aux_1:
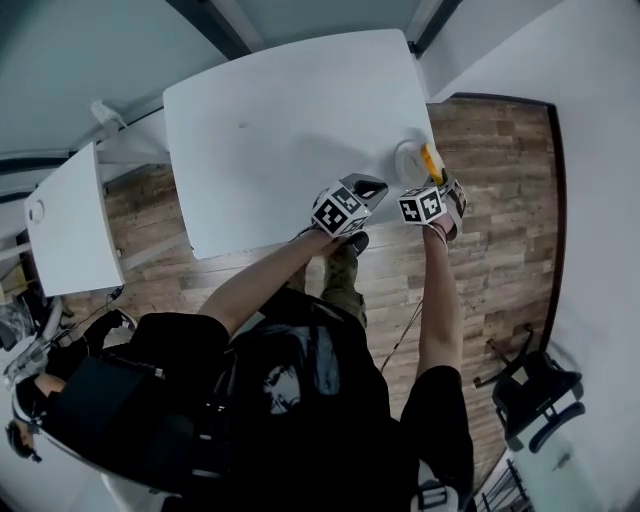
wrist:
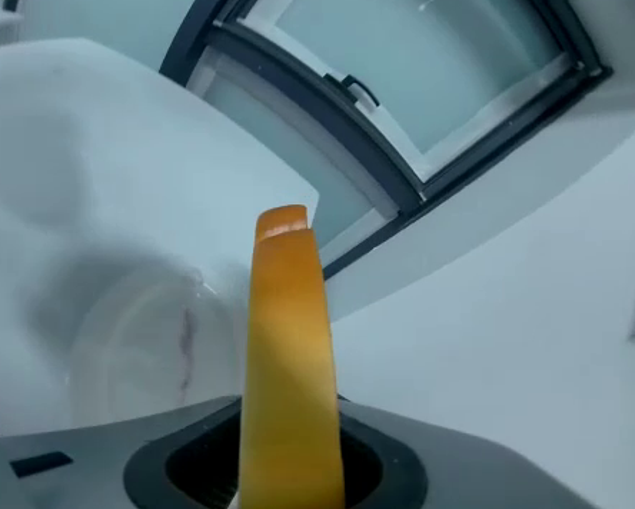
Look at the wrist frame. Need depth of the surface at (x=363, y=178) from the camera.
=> 739 mm.
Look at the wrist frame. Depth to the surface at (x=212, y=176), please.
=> 276 mm.
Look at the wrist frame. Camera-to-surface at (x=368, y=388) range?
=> 901 mm.
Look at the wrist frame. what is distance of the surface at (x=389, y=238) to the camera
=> 742 mm.
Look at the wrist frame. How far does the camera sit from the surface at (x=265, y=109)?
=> 652 mm.
